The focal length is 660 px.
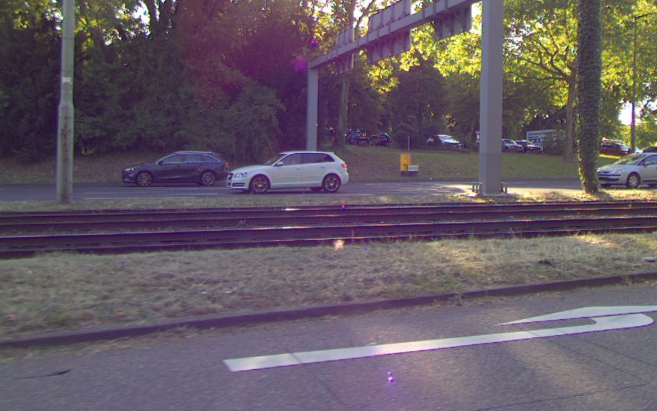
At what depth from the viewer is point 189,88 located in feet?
116

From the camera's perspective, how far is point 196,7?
3694 cm

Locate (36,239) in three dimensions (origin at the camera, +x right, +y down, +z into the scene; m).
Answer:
(-3.47, 0.38, 7.97)

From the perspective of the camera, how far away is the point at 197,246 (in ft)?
24.2

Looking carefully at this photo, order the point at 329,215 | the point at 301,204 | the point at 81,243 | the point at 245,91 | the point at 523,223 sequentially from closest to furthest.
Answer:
the point at 81,243 → the point at 523,223 → the point at 329,215 → the point at 301,204 → the point at 245,91

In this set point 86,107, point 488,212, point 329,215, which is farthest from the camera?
point 86,107

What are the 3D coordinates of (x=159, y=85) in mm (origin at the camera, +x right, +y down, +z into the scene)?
(-9225, -6299, 35815)

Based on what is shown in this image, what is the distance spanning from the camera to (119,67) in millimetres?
33875

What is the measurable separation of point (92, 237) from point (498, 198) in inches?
425

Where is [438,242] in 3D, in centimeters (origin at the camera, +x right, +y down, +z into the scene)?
(132, 42, 805)

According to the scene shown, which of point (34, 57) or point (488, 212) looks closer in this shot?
point (488, 212)

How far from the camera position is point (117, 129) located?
1285 inches

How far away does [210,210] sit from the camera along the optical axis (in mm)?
12550

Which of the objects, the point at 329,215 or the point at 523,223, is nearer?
the point at 523,223

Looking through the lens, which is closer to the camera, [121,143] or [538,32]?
[121,143]

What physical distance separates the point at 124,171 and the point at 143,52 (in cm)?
780

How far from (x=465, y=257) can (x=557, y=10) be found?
125 feet

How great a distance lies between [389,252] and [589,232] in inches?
141

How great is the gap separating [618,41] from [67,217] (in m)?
36.2

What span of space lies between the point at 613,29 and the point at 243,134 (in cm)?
2184

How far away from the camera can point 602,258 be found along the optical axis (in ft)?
25.0

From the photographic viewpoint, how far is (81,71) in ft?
107

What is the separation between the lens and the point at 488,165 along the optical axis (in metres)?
18.3
